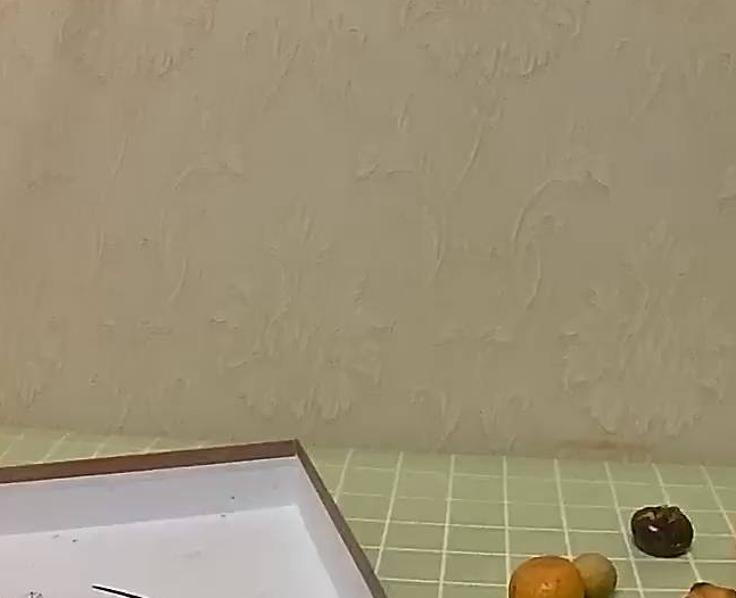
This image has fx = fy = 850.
### In this picture, how far from the camera is the empty brown box @ column 63, row 564?
0.463 meters.

### What's the z-distance of the surface at column 281, row 218 from the camera?
0.634 meters.

### Along the viewing direction, how far away is the surface at column 46, row 169?
0.647 meters.

### depth from camera for the surface at column 206, row 209
0.639 meters.

### For the log: distance between the surface at column 281, row 218 and the empty brown box @ column 63, row 564?
0.297 meters.

### How far does the camera sit from the surface at column 362, row 466?
0.609 meters.

### The surface at column 264, row 363 is how far from the camera?
0.658 meters.

### the depth at the surface at column 163, row 212?
0.643 meters.

